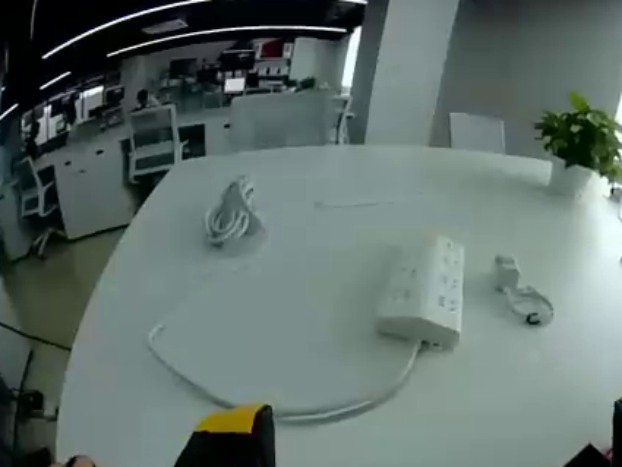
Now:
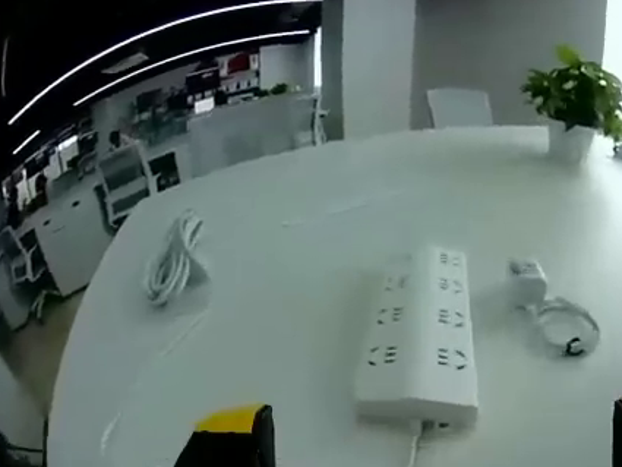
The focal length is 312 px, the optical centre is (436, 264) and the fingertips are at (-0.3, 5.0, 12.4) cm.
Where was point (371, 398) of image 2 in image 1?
[390, 316]
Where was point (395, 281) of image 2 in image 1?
[412, 254]
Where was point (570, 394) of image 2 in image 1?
[525, 346]
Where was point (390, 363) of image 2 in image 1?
[405, 299]
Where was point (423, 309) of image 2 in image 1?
[431, 271]
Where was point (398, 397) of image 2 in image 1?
[410, 317]
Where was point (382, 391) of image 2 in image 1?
[399, 313]
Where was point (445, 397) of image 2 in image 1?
[441, 323]
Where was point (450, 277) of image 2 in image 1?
[451, 257]
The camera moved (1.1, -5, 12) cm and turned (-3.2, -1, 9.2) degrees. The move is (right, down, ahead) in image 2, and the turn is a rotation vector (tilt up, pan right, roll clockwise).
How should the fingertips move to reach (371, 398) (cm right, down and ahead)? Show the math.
Match in image 1: (390, 316)
Lens distortion: too large to triangulate
Estimated depth ≈ 19.8 cm
Right of the camera ≈ -4.6 cm
Down from the camera ≈ 9.3 cm
From the fingertips = (right, down, depth) − fingertips = (-4.6, 9.3, 19.8) − (-0.3, 5.0, 12.4) = (-4.3, 4.3, 7.4) cm
Between the fingers? no
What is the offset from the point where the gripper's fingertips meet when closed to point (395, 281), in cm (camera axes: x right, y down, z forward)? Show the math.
Match in image 1: (412, 254)
Lens distortion: small
With the camera's turn undone = (412, 254) rotated by (3.2, 1, -9.2) degrees = (415, 240)
Disparity in y = 240 − 281 = -41 px
Pixels from centre = 240 − 264 = -24 px
Depth = (focal length × move down − pixels from centre × move ahead) / disparity = (312 × (-5) − (-24) × 12) / (-41) = (-1560 − (-288)) / (-41) = -1272 / (-41) = 31.0 cm
Right of the camera = (x − centre x) × depth / focal length = (395 − 436) × 31.0 / 312 = -4.1 cm
Down from the camera = (y − centre y) × depth / focal length = (281 − 264) × 31.0 / 312 = 1.7 cm
From the fingertips = (right, down, depth) − fingertips = (-4.1, 1.7, 31.0) − (-0.3, 5.0, 12.4) = (-3.8, -3.3, 18.6) cm
Between the fingers? no
